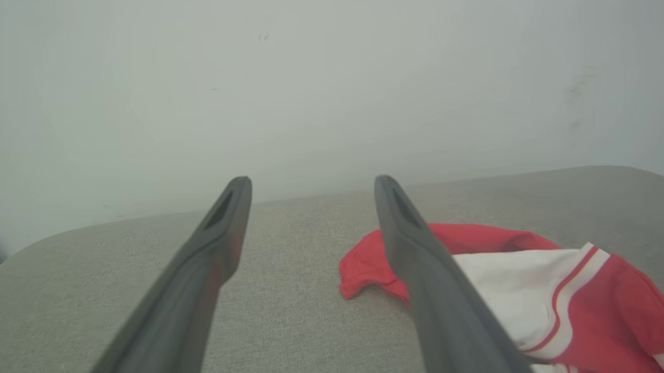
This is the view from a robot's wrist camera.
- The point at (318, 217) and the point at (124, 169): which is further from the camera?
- the point at (124, 169)
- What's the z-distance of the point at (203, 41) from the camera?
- 53.8 centimetres
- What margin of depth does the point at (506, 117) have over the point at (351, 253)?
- 38.5 centimetres
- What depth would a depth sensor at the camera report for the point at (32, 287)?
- 34.0 centimetres
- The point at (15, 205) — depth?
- 60.4 centimetres
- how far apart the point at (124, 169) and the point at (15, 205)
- 24.6 centimetres
